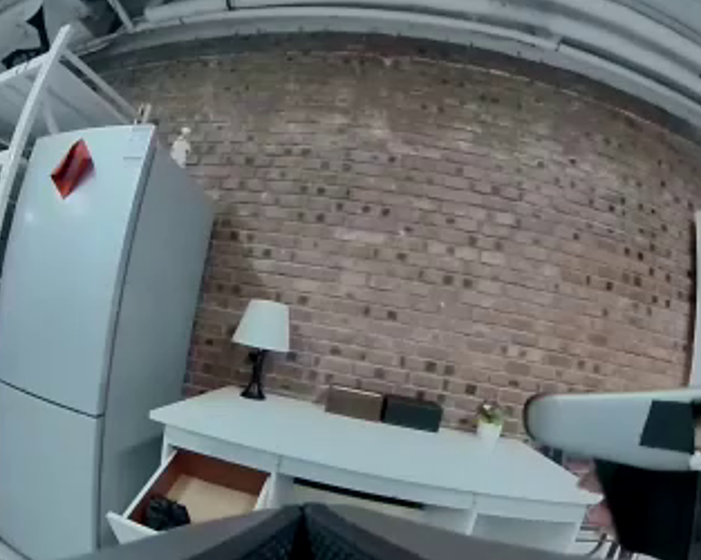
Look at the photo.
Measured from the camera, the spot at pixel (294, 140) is 60.2 inches away.
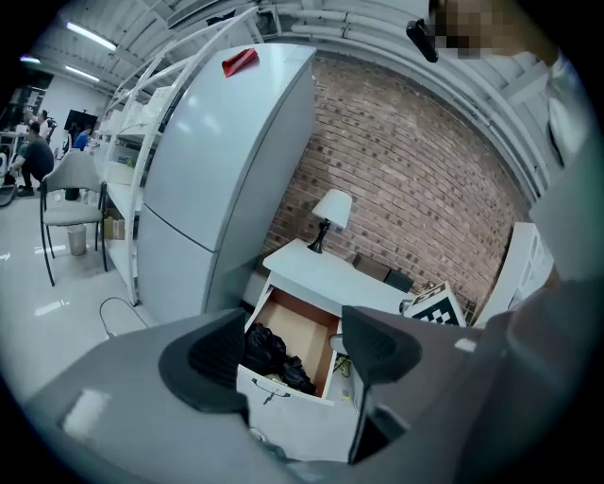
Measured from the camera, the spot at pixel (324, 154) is 35.3 inches away.
